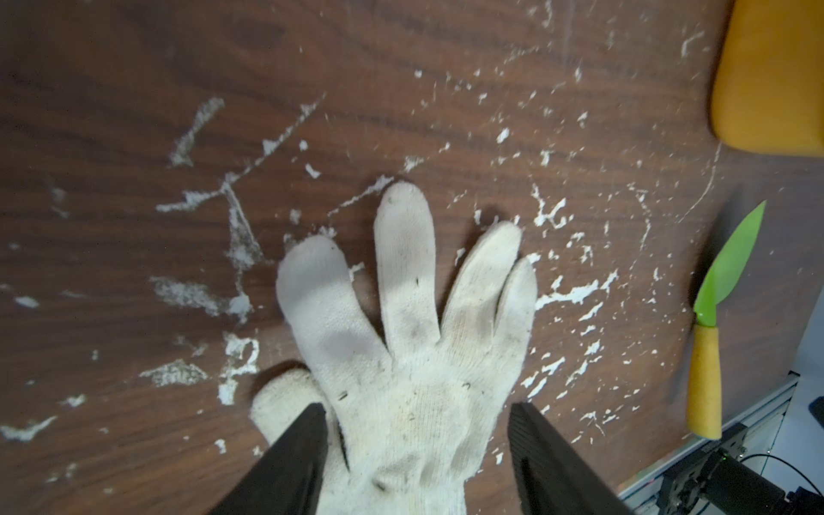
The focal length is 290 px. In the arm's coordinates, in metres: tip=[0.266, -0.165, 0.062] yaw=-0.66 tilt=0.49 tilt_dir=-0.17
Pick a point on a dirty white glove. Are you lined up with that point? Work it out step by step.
Dirty white glove: pixel (414, 338)
Where the gripper would land: (377, 353)
Error right in the picture ~ 0.019 m
Error up in the picture ~ 0.002 m
Picture right, in the arm's axes = (cos(yaw), sin(yaw)) = (cos(-0.66), sin(-0.66)) = (0.790, -0.613)
Picture up, in the arm's axes = (-sin(yaw), cos(yaw)) = (0.613, 0.790)
Move = error right * picture right + error up * picture up = 0.019 * (0.790, -0.613) + 0.002 * (0.613, 0.790) = (0.016, -0.010) m
Goal = tip + move = (0.266, -0.165) + (0.016, -0.010) = (0.282, -0.175) m
Length of the move = sqrt(0.016**2 + (-0.010)**2) = 0.019 m
Lined up (within 0.02 m)? 0.019 < 0.02, so yes
